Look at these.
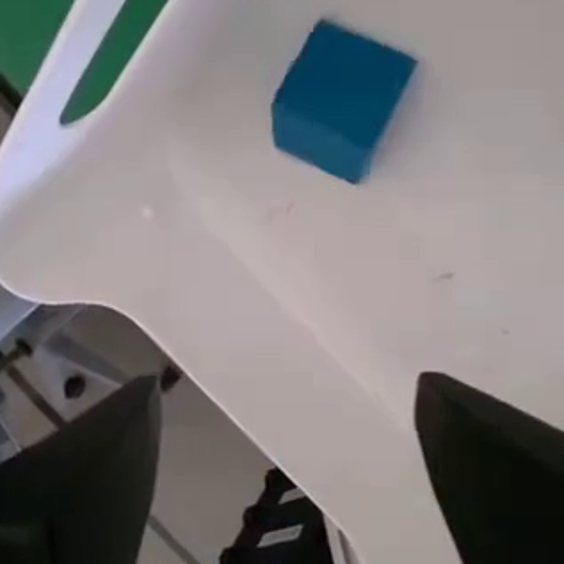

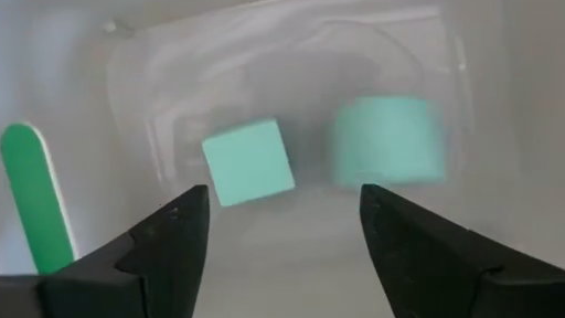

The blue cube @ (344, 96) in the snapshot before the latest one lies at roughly 15.8 cm from the camera.
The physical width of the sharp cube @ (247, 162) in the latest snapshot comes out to 3.2 cm.
